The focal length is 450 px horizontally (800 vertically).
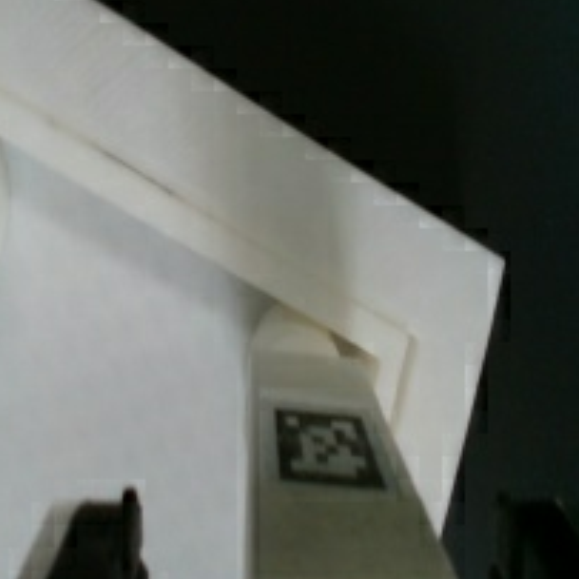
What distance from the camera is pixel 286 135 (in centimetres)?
12.1

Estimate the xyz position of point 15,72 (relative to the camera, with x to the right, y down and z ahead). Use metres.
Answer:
(-0.070, -0.031, 0.115)

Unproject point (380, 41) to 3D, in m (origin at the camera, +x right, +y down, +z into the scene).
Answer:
(0.030, -0.045, 0.147)

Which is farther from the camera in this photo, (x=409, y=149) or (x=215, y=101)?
(x=409, y=149)

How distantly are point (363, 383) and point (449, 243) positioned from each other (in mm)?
35

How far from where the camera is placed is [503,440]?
0.167m

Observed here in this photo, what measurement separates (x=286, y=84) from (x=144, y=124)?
49mm

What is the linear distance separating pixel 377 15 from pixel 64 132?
0.314ft

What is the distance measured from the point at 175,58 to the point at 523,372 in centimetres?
13.3

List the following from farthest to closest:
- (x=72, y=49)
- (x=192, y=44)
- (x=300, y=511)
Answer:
(x=192, y=44) → (x=72, y=49) → (x=300, y=511)

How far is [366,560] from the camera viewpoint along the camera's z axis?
6.8 cm

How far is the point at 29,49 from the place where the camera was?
0.376ft

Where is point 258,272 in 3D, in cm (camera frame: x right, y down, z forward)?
(-0.9, -0.3, 12.5)

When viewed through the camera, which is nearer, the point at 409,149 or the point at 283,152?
the point at 283,152

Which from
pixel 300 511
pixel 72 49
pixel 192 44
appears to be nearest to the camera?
pixel 300 511

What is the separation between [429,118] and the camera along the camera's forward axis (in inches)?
5.94

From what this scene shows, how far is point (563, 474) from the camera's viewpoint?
170 mm

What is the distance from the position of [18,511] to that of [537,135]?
0.192 metres

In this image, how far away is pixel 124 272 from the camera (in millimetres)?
149

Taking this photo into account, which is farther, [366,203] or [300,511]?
[366,203]

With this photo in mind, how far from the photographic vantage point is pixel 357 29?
0.480ft

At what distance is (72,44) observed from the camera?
11.5 cm

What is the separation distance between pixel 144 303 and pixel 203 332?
20 millimetres
